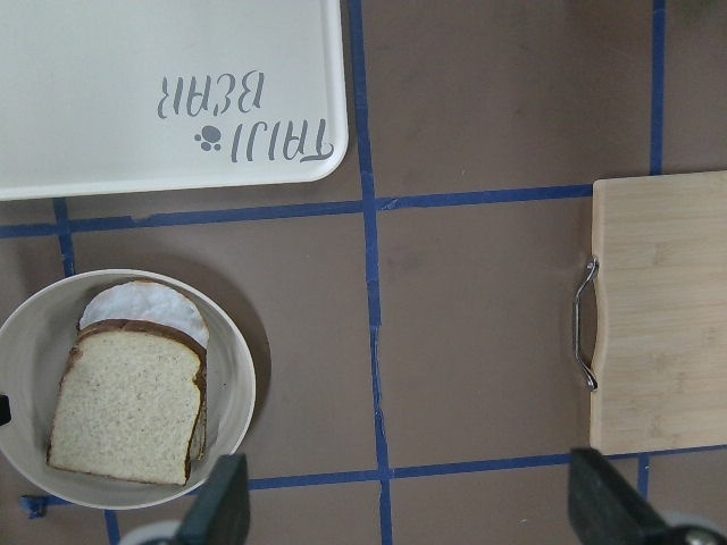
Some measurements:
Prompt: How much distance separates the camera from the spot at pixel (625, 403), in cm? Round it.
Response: Somewhere near 45 centimetres.

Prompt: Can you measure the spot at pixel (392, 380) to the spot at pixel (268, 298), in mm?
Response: Roughly 128 millimetres in a straight line.

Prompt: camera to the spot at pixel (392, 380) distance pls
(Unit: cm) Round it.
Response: I'd estimate 46 centimetres.

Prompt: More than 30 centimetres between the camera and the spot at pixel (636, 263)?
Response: yes

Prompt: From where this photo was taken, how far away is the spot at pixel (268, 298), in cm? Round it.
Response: 44 centimetres or so.

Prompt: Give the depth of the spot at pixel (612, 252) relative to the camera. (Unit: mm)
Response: I'd say 429 millimetres.

